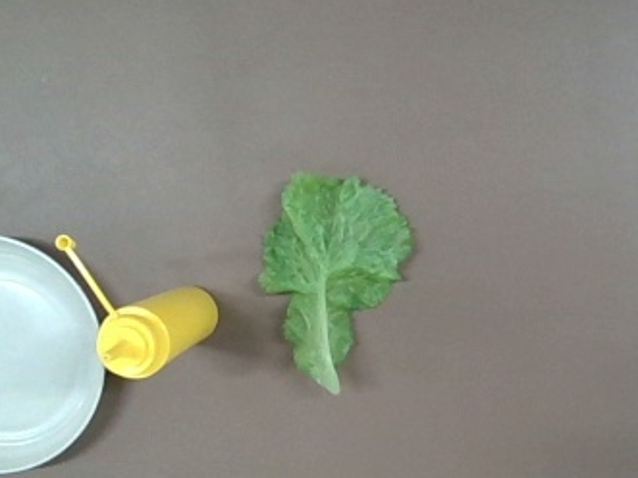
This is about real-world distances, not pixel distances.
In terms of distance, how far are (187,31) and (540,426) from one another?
0.431 metres

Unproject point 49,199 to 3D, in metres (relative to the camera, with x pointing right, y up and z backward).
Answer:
(-0.221, 0.031, -0.638)

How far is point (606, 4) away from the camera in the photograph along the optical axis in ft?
1.914

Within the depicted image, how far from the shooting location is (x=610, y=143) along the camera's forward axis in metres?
0.586

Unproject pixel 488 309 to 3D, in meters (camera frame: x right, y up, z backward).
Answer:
(0.139, -0.058, -0.600)

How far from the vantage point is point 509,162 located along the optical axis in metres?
0.595

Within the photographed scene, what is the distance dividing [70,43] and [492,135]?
348 mm

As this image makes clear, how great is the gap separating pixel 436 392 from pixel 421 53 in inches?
10.80

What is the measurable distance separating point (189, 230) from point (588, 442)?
0.374 meters

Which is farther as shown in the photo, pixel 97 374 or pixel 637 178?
pixel 97 374

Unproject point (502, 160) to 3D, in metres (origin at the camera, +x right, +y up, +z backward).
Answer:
(0.147, 0.062, -0.596)

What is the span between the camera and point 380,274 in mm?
596

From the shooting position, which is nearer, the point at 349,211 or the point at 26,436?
the point at 349,211

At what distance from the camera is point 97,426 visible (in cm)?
63.9

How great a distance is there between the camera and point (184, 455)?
632mm

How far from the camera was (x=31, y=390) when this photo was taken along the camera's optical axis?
2.093 ft

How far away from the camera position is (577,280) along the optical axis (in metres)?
0.591

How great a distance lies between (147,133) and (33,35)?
12.0 cm

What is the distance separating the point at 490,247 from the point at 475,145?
0.083 m

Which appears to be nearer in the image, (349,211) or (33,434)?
(349,211)

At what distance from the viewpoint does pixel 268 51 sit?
61.4cm
